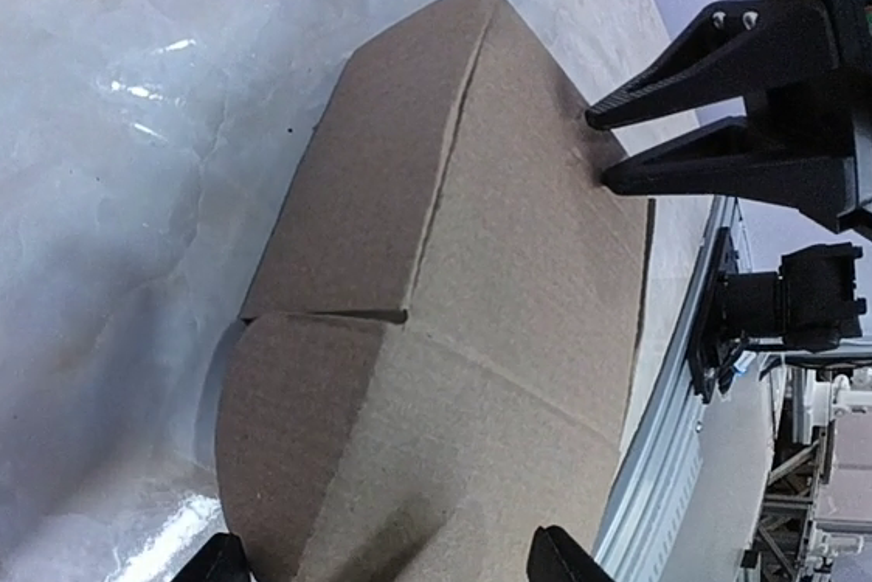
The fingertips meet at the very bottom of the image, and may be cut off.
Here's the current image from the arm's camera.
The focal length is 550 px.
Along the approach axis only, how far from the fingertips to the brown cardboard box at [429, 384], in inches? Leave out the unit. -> 1.0
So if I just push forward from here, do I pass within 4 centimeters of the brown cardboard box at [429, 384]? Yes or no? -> Yes
